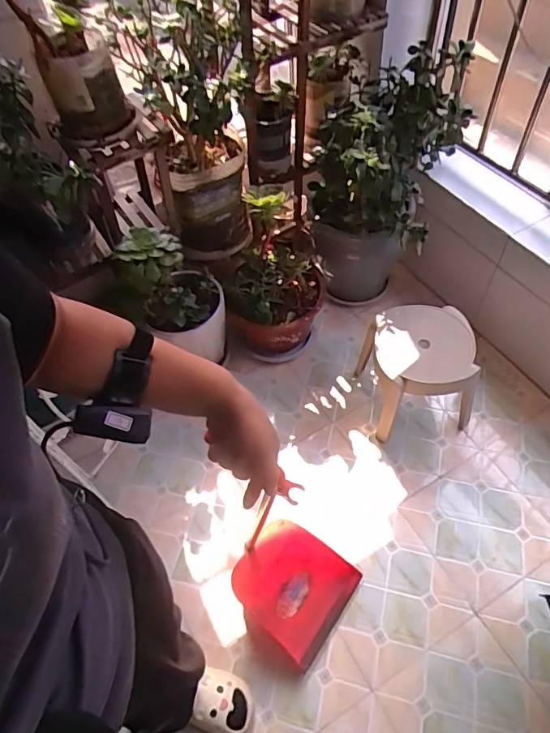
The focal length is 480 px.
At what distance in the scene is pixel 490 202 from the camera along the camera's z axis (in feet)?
4.47

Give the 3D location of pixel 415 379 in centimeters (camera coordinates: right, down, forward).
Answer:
(34.6, 3.3, 118.5)

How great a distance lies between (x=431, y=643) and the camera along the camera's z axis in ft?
3.59

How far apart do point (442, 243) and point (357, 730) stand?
129.6 cm

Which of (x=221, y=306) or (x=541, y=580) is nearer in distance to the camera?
(x=541, y=580)

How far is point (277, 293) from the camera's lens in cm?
143.5

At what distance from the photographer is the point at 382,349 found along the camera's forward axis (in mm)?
1251

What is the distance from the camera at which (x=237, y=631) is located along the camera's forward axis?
113.4 centimetres

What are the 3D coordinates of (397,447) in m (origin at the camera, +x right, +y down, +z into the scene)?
(0.344, 0.228, 1.357)

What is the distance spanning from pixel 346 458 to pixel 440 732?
636mm

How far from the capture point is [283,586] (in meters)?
1.16

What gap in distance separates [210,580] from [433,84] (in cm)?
135.7

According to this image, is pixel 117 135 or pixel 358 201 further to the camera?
pixel 358 201

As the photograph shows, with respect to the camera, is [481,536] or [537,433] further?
[537,433]

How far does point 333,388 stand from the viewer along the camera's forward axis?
1488 millimetres

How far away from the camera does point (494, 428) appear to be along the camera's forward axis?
1405 mm

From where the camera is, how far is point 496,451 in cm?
139.4

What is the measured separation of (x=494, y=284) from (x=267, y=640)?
1.15 metres

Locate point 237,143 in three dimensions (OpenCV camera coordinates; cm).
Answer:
(-11.3, -67.1, 144.5)

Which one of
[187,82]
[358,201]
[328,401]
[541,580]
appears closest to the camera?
[187,82]

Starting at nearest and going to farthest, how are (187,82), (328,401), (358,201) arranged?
(187,82)
(358,201)
(328,401)

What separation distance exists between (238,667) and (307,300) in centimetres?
97.3

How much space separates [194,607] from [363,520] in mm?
476
